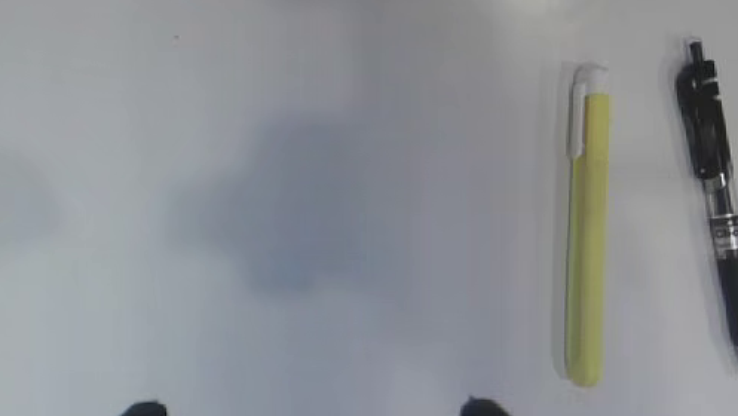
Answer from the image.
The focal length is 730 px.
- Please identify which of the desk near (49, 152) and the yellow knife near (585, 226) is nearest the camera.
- the desk
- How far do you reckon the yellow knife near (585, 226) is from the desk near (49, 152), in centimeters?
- roughly 20.7cm
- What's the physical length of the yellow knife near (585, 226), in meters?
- roughly 0.132m
